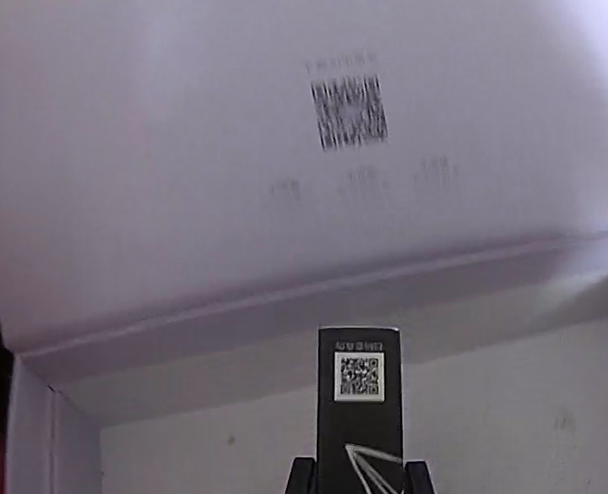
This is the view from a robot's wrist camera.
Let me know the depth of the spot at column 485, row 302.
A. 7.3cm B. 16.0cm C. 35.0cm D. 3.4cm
B.
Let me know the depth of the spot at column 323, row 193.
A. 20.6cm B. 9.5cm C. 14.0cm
C.
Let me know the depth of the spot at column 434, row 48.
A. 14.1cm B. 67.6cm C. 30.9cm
A.
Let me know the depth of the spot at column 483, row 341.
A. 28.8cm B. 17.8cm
B.
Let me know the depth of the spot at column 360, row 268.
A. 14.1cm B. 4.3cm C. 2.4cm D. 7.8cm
A.
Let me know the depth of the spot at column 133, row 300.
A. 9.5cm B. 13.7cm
B.
